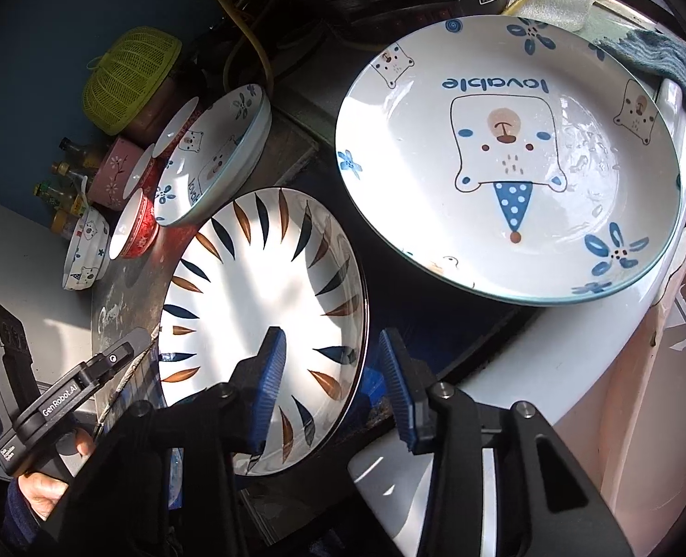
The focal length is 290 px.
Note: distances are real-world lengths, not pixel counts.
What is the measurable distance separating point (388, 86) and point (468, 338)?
0.15 m

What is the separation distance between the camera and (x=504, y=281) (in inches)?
3.97

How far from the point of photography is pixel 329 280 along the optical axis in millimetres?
169

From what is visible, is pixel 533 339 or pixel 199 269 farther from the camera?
pixel 199 269

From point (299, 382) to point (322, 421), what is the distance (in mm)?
32

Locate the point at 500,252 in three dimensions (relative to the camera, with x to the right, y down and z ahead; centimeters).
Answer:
(6.8, -1.1, 11.0)

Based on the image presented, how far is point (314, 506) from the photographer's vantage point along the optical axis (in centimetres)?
14.4

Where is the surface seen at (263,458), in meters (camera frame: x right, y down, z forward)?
(-0.046, 0.108, 0.141)

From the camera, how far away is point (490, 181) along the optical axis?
120 mm

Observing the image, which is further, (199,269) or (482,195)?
(199,269)

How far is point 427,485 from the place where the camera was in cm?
10.7

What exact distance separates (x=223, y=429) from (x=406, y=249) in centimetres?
8.4

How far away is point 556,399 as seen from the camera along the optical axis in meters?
0.09

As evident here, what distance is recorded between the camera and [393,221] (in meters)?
0.11

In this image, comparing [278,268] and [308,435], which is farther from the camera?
[278,268]

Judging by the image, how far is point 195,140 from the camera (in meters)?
0.30

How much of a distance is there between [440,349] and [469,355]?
1.6 centimetres
